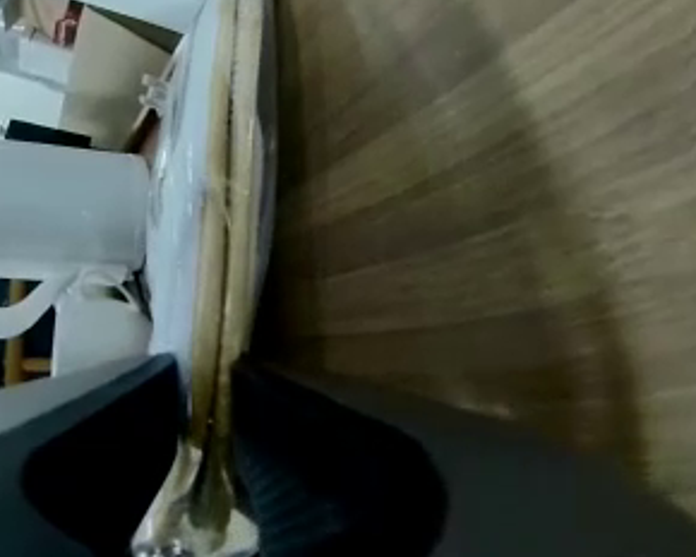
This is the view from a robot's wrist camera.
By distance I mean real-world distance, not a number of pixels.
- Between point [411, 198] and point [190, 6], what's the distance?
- Approximately 617 mm
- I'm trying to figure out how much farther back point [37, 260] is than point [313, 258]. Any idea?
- Approximately 106 mm
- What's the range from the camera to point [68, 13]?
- Approximately 657 mm
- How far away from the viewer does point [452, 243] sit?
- Approximately 101 mm
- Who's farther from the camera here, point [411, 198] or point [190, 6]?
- Point [190, 6]
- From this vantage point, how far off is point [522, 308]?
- Approximately 89 mm
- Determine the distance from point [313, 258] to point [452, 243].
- Approximately 57 mm
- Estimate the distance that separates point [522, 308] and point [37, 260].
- Approximately 350 mm
